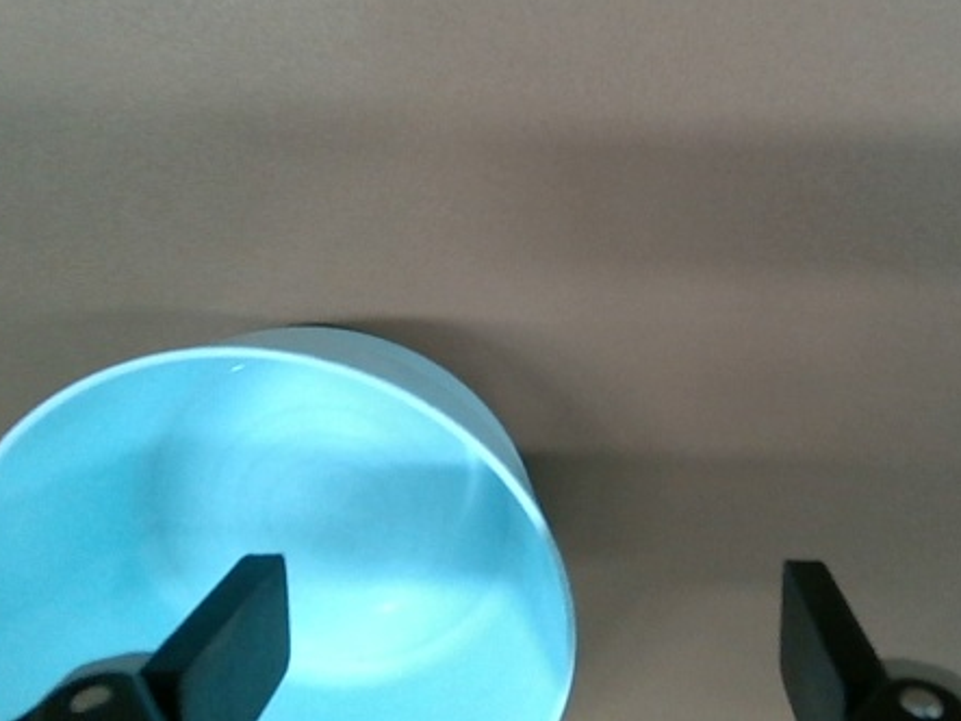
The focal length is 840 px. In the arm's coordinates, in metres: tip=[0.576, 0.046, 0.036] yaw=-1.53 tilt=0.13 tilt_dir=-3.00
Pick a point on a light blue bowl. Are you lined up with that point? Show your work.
Light blue bowl: at (315, 444)
Going straight down, the gripper lands at: (548, 484)
Gap right in the image ≈ -0.055 m
Gap up in the image ≈ 0.012 m
Image right, in the arm's axes = (cos(yaw), sin(yaw)) = (cos(-1.53), sin(-1.53)) = (0.041, -0.999)
Image up, in the arm's axes = (-sin(yaw), cos(yaw)) = (0.999, 0.041)
Move = gap right × image right + gap up × image up = -0.055 × (0.041, -0.999) + 0.012 × (0.999, 0.041) = (0.010, 0.055) m
Goal = tip + move = (0.576, 0.046) + (0.010, 0.055) = (0.586, 0.101) m
Length of the move = √(0.010² + 0.055²) = 0.056 m
Lined up (within 0.02 m)? 0.056 ≥ 0.02, so no
